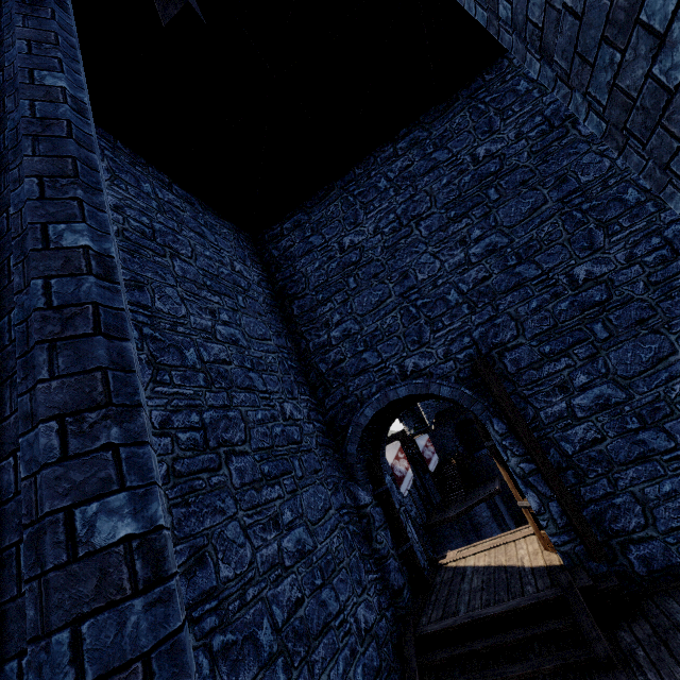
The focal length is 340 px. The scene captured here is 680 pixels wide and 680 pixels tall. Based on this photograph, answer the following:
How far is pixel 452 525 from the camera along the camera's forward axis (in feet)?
84.6

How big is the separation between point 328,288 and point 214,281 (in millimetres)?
2818

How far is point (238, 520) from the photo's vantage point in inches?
164

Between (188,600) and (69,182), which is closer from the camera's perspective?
(69,182)

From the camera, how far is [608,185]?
250 inches

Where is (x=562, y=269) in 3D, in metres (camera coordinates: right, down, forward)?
(4.17, -1.32, 6.37)

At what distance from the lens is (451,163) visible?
7.73 meters

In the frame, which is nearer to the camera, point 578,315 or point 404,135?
point 578,315

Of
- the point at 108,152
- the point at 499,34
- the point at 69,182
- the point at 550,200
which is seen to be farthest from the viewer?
the point at 550,200

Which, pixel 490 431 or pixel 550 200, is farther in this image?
pixel 550 200

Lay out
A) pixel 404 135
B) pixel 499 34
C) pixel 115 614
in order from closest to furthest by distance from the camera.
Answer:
pixel 115 614 < pixel 499 34 < pixel 404 135

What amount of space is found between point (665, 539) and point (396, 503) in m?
4.85

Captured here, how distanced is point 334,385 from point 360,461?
176 centimetres

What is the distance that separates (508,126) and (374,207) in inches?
128

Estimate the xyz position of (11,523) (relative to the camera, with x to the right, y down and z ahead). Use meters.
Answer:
(-1.35, 0.75, 1.40)

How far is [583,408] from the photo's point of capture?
5.80m

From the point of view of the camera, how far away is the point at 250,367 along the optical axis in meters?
6.11

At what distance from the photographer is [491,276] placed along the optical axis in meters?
6.86

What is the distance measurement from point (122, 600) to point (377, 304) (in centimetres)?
695

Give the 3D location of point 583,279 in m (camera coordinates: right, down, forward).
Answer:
(4.44, -1.09, 6.19)

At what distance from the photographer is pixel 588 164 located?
6.56 meters

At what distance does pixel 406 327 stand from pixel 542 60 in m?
5.17

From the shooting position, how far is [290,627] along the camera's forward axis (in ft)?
13.2
